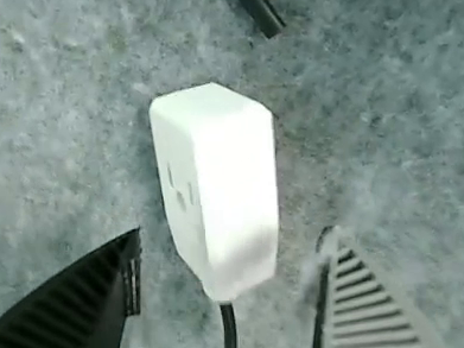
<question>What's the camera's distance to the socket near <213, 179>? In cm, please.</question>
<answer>11.8 cm</answer>
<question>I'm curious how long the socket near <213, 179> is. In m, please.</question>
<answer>0.054 m</answer>
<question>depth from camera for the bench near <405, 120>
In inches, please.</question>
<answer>5.6 in</answer>
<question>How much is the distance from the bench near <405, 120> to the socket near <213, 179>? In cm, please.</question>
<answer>6.0 cm</answer>
